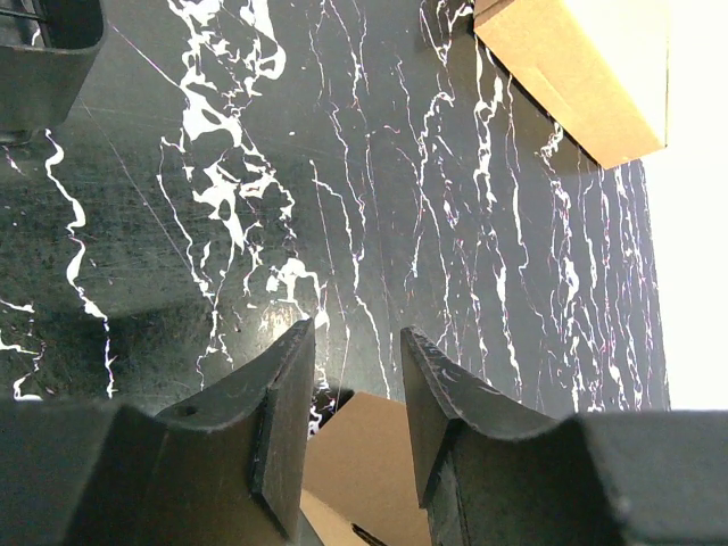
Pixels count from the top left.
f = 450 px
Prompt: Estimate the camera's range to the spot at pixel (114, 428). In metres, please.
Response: 0.04 metres.

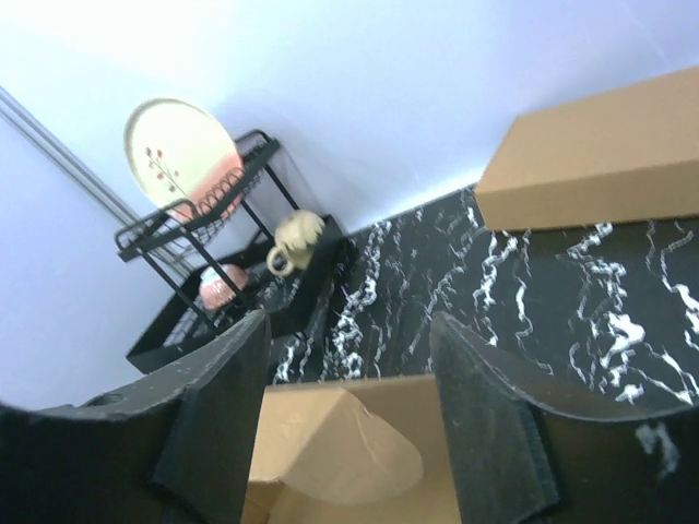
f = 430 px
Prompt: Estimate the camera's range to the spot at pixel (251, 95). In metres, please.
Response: 0.72 metres.

